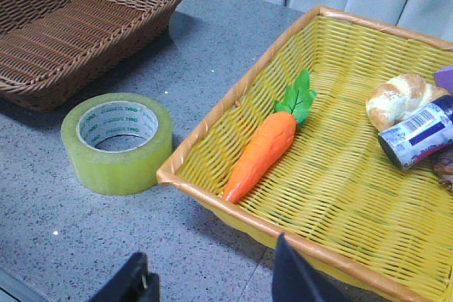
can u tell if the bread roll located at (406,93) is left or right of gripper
right
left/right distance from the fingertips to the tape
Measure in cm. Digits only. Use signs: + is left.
8.8
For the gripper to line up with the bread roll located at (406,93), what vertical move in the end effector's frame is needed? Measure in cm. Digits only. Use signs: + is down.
-0.6
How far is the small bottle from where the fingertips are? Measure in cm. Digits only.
34.3
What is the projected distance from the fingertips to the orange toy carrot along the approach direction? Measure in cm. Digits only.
28.0
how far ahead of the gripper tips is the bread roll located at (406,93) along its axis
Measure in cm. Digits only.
34.1
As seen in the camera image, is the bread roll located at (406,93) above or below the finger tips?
above
